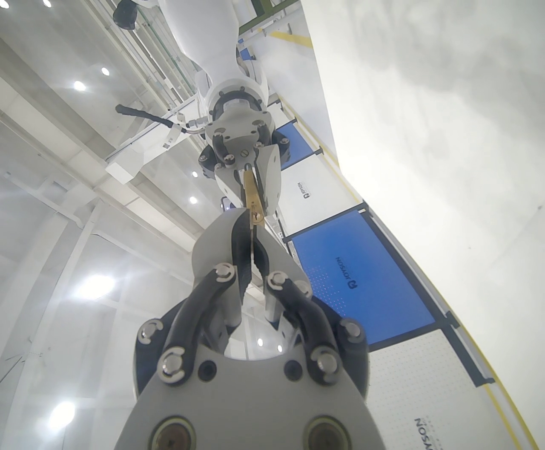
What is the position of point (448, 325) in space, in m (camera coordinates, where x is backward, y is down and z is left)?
(-1.608, 0.834, -1.620)

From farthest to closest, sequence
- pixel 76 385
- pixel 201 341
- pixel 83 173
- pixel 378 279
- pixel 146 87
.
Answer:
pixel 146 87 > pixel 83 173 > pixel 76 385 > pixel 378 279 > pixel 201 341

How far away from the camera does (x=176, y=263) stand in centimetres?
437.8

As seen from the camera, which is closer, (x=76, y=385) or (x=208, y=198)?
(x=76, y=385)

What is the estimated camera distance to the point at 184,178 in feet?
16.472

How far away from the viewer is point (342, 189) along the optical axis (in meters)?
2.912

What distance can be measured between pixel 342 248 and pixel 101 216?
138.08 inches

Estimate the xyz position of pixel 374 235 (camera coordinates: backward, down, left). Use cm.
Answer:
(-230.9, 9.8, -134.5)

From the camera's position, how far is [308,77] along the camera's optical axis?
2.503 m

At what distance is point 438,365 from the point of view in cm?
149.7

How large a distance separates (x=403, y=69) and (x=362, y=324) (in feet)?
6.987

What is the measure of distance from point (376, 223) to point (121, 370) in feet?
12.780

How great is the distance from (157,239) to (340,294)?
3.541 meters

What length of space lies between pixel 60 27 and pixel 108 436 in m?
6.171

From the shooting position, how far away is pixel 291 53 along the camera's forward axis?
8.720 ft

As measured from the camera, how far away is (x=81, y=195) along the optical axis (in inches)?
110.85

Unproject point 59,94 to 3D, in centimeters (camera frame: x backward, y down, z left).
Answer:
(-300.0, -216.0, 323.4)

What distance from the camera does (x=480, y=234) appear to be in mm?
261

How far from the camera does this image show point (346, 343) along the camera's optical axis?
0.228 feet

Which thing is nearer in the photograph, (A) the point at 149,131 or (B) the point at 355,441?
(B) the point at 355,441

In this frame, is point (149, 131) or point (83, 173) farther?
point (149, 131)

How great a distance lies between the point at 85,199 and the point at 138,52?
3481mm

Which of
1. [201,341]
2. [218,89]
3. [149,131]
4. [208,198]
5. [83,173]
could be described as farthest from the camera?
[208,198]
